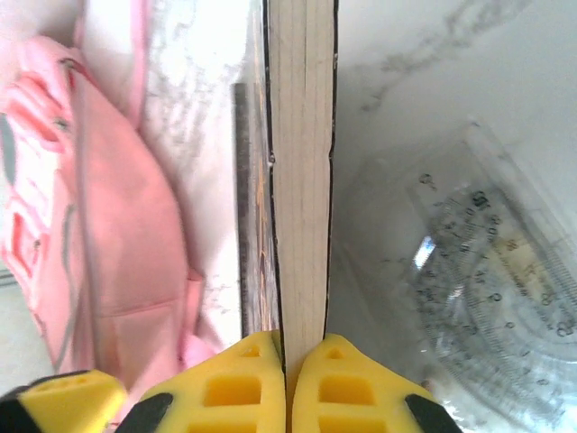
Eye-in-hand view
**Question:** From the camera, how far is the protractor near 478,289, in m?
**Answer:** about 0.135 meters

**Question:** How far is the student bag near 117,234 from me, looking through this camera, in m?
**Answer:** about 0.250 meters

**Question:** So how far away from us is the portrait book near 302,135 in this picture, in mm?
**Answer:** about 67 millimeters

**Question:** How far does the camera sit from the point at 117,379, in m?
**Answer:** about 0.245 meters

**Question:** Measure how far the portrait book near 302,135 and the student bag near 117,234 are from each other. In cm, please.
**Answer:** about 22.2 centimeters

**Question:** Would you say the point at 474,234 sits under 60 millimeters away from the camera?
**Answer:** nope

